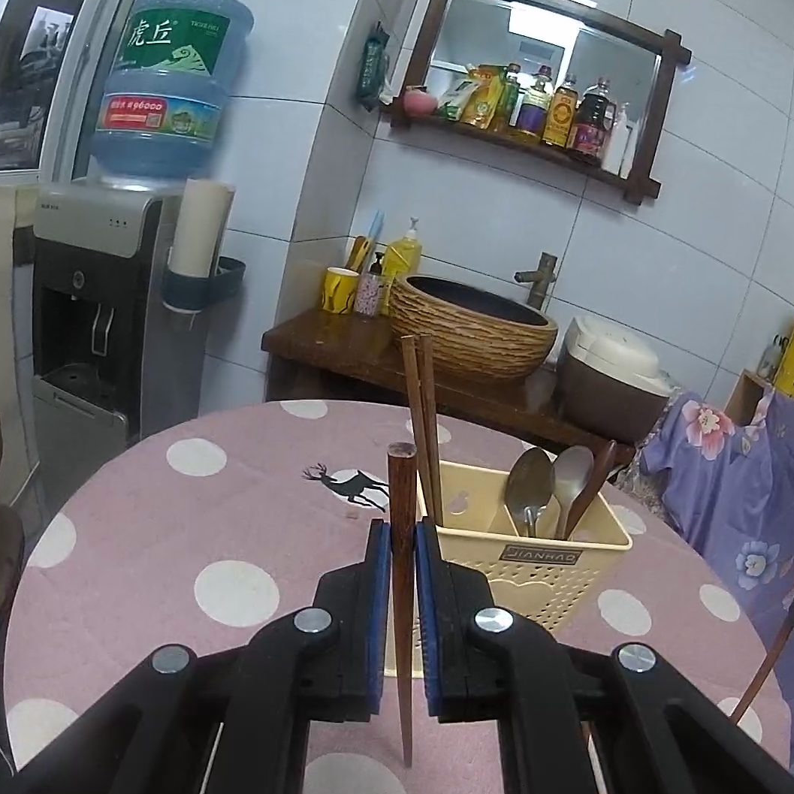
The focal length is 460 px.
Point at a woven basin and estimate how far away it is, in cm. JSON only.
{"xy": [483, 335], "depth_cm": 85.0}
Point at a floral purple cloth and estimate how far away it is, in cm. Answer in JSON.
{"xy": [762, 494], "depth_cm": 83.2}
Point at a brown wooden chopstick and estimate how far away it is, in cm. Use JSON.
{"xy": [403, 454], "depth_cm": 11.5}
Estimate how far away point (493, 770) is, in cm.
24.1
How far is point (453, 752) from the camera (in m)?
0.251
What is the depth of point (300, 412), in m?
0.625
